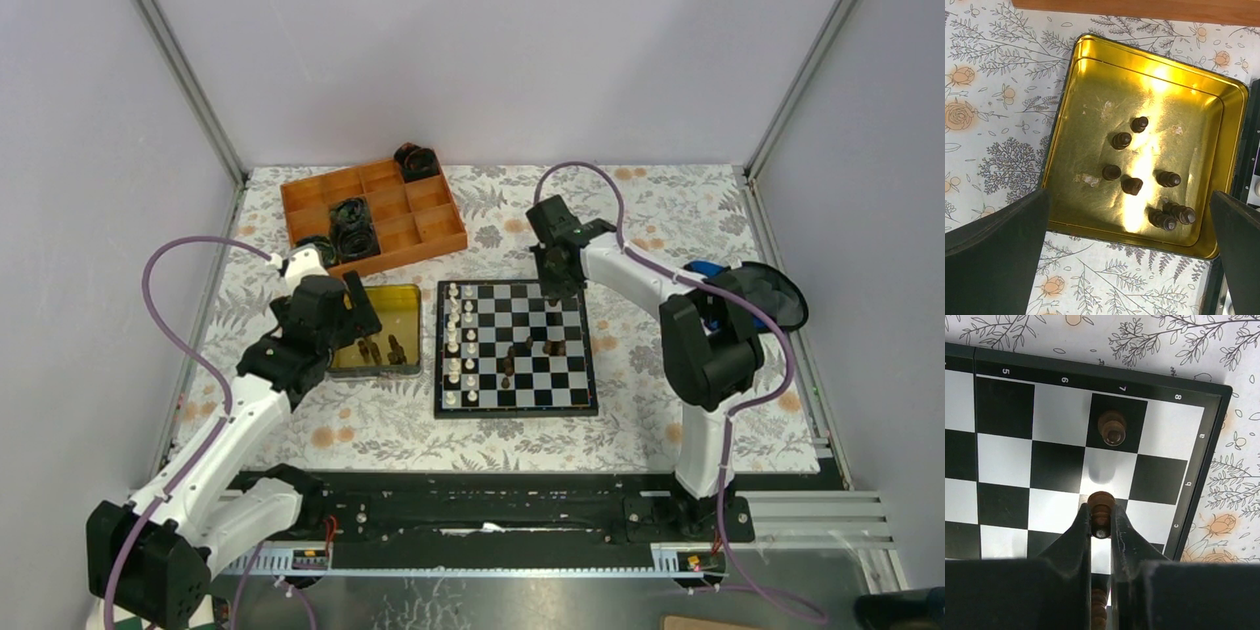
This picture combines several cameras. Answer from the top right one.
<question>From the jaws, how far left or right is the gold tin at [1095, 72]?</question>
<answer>left by 3.9cm</answer>
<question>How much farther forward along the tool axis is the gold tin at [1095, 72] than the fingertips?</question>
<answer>17.3cm</answer>
